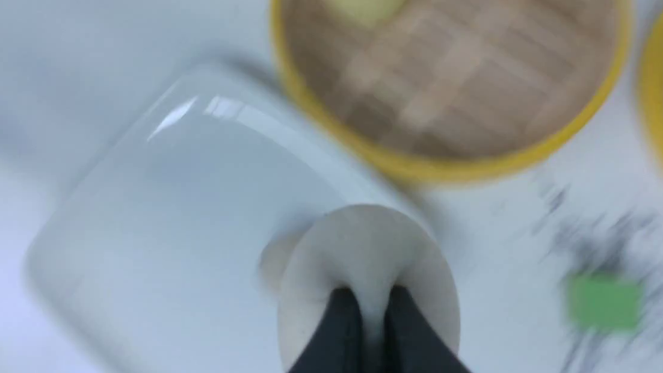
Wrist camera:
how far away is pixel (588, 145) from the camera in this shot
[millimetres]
376 millimetres from the camera.
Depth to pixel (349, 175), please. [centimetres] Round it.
39 centimetres, roughly.
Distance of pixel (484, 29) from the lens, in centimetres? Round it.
Roughly 38 centimetres from the viewpoint.
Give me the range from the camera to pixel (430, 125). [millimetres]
The depth is 371 millimetres.
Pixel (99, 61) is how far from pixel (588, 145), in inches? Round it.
About 15 inches, straight-line.
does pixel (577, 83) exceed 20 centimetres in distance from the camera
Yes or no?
yes
